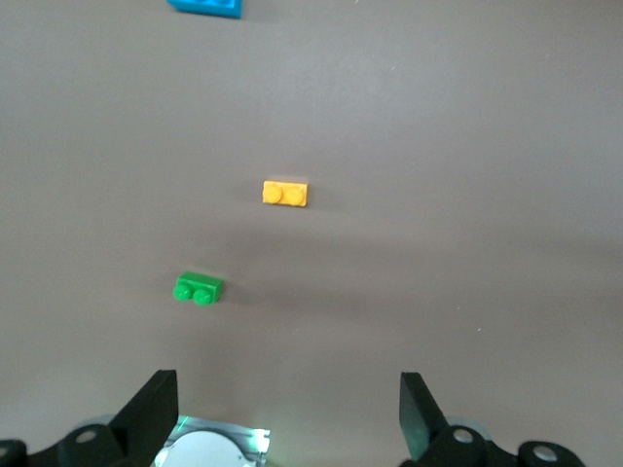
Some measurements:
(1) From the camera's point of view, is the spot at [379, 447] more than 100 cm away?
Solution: no
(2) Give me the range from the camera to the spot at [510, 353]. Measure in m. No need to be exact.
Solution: approx. 0.63 m
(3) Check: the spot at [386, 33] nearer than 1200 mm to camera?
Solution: yes
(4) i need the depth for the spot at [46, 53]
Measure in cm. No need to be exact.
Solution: approx. 55 cm
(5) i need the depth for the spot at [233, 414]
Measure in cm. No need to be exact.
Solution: approx. 68 cm
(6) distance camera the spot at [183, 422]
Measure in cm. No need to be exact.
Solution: approx. 69 cm
